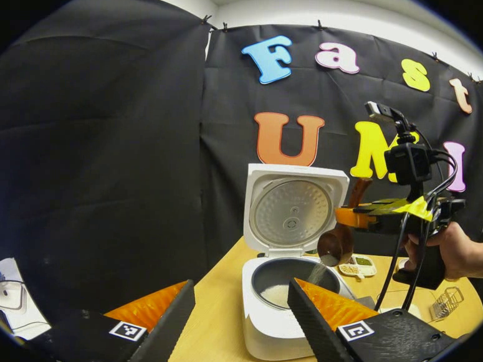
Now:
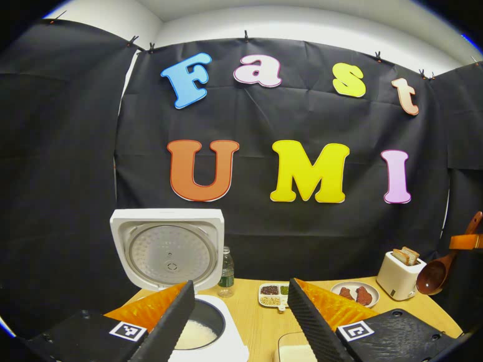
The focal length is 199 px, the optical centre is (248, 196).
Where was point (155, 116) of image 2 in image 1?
[239, 89]
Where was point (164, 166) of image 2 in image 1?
[250, 136]
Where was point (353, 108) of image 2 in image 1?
[420, 100]
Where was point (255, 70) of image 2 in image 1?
[334, 56]
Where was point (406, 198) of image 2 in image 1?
[462, 188]
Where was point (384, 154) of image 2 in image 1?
[446, 145]
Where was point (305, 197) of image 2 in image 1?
[380, 175]
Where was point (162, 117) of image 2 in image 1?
[246, 90]
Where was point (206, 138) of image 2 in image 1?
[293, 112]
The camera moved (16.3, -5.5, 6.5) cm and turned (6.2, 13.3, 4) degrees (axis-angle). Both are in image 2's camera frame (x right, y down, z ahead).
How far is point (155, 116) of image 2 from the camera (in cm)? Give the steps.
Same point in image 1: (239, 89)
Lens distortion: too large to triangulate
Depth ≈ 76.5 cm
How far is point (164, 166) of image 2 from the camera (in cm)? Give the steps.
Same point in image 1: (250, 136)
Lens distortion: too large to triangulate
Depth ≈ 79.7 cm
